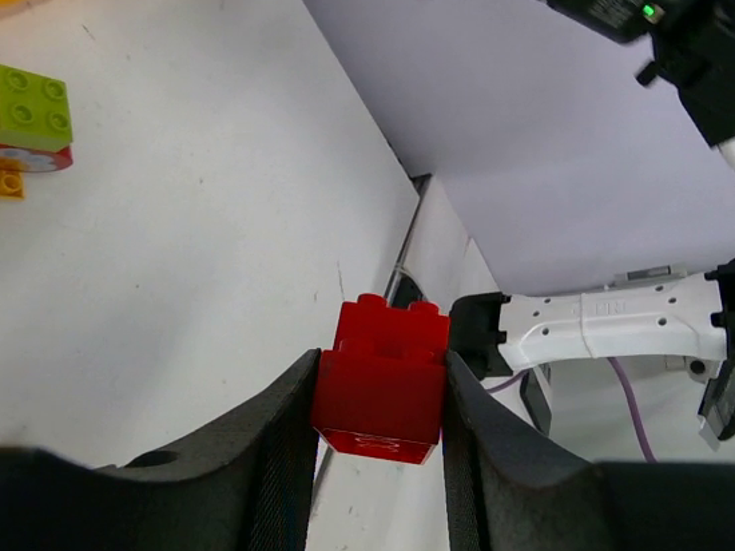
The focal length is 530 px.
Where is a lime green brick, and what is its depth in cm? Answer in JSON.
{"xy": [24, 108], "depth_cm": 24.6}
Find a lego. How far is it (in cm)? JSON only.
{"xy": [4, 185], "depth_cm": 28.4}
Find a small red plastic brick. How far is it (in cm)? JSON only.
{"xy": [381, 376], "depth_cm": 12.6}
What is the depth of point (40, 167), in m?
0.294
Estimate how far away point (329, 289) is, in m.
0.541
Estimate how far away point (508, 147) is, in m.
0.701
